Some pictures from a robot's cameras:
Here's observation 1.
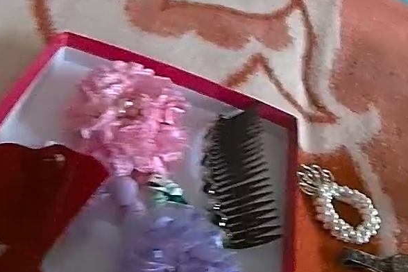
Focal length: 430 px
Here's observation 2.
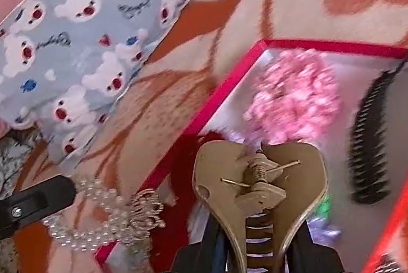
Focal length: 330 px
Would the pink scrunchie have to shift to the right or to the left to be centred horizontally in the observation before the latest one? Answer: right
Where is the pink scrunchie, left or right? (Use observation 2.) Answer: right
